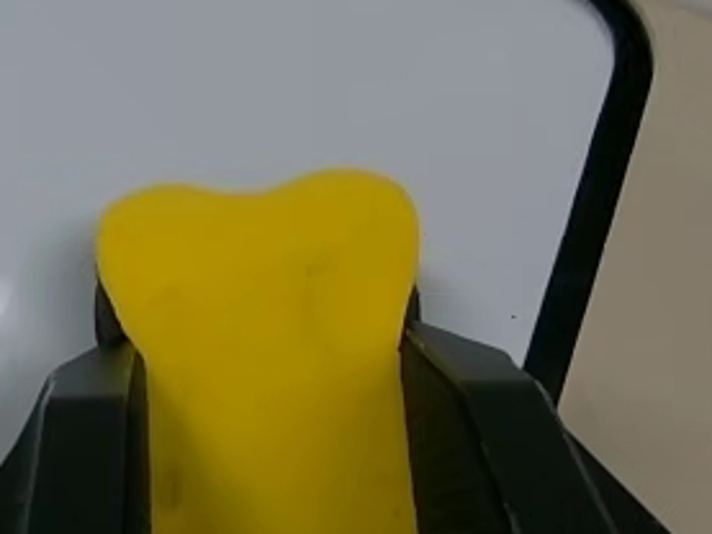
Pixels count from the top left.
Which is the closer of the two, the eraser at (284, 430) or point (564, 532)? Point (564, 532) is in front.
Estimate the distance from the camera to point (281, 476). Point (281, 476) sits about 91 millimeters away.
Could you estimate how far point (11, 514) is from the camera? It's 68 millimeters away.
